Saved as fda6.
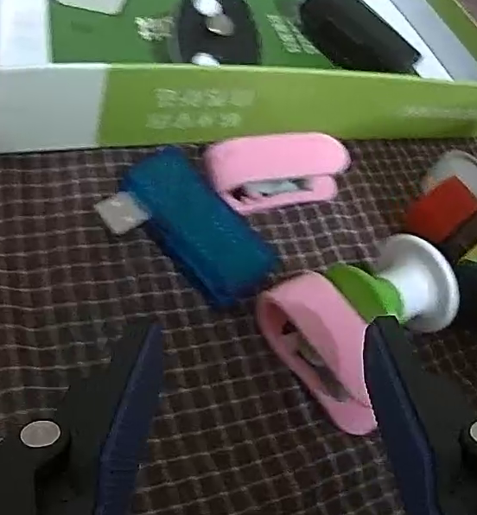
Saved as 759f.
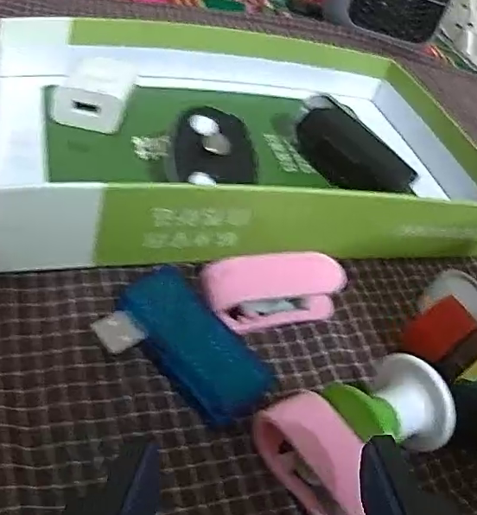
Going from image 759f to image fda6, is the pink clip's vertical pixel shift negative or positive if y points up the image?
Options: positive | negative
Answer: positive
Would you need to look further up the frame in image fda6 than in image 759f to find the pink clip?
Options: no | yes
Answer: yes
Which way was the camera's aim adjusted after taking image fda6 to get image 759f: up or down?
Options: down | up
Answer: up
